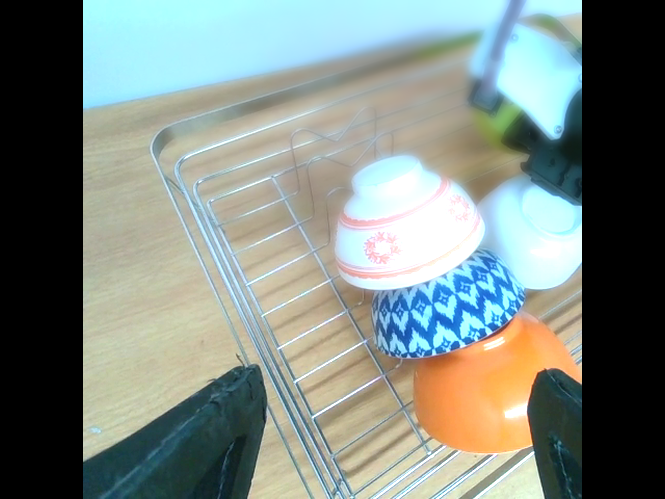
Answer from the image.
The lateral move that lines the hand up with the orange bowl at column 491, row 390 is 2.2 inches right.
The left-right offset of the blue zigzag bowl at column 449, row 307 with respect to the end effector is 1.2 inches right.
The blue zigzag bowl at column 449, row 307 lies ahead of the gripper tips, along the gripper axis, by 5.5 inches.
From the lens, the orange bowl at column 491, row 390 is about 9.4 inches away.
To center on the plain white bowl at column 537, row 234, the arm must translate right.
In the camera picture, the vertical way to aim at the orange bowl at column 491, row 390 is down.
